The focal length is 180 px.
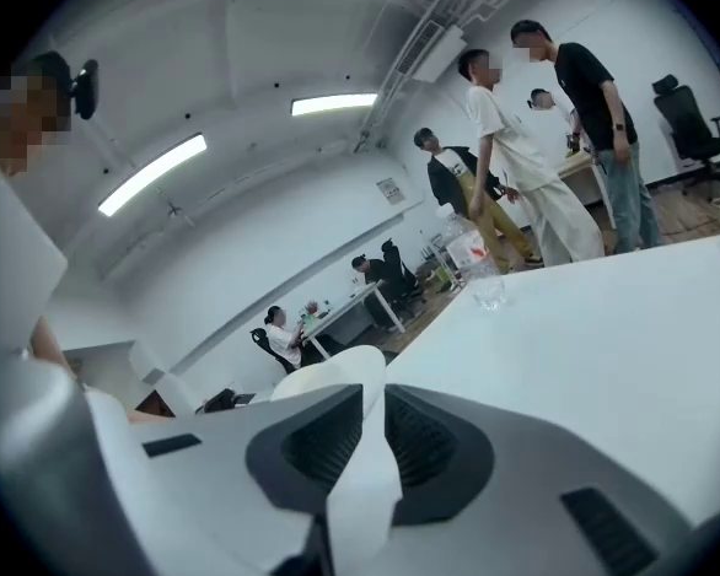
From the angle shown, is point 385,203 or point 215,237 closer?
point 215,237

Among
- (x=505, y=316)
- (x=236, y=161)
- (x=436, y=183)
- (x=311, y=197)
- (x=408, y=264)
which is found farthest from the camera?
(x=408, y=264)

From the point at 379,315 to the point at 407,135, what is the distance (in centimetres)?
339.2

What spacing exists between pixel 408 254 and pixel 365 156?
7.133 ft

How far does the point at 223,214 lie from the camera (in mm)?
2413

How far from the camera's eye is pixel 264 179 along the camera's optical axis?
2596 millimetres

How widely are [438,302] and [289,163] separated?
122.37 inches

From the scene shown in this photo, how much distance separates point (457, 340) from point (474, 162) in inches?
73.87

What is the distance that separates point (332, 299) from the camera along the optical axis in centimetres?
288.5

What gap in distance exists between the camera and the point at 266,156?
233.0 cm

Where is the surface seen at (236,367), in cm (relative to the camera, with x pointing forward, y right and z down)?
(232.4, -181.5, 115.1)

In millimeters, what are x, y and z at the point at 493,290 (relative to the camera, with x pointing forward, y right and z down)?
(296, 245, 3)

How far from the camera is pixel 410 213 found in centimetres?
350.2

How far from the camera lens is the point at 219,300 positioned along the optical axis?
7.587 ft

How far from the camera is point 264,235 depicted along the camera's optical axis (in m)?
2.601

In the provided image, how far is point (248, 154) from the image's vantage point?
2.092 metres

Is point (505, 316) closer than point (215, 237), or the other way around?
point (505, 316)

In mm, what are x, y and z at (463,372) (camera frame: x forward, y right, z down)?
(241, 156, 128)

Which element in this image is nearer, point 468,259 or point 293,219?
point 468,259

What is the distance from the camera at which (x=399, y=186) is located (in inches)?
136.19

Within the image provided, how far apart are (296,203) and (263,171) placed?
2.317ft

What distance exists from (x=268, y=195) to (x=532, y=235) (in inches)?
158.76

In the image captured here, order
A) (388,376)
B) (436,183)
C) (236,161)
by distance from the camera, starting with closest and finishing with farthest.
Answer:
(388,376) → (436,183) → (236,161)
